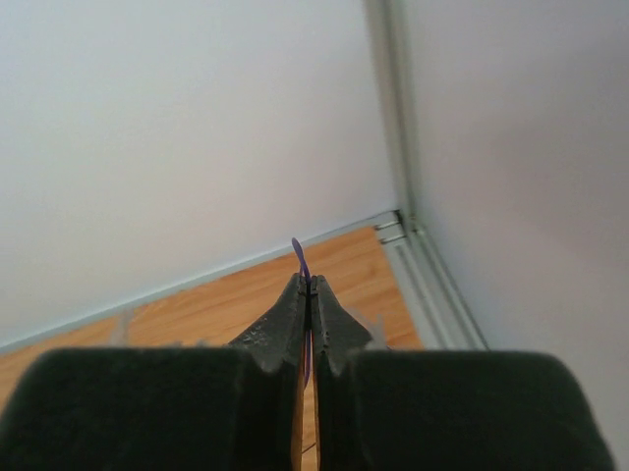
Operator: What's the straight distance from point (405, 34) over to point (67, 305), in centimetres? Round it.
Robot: 67 cm
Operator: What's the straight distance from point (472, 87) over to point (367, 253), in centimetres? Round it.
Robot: 32 cm
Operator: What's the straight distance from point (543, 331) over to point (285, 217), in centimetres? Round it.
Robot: 38 cm
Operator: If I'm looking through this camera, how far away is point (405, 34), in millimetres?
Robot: 397 mm
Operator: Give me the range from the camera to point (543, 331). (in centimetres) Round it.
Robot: 33 cm
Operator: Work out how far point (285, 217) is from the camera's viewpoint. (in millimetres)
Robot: 606 mm
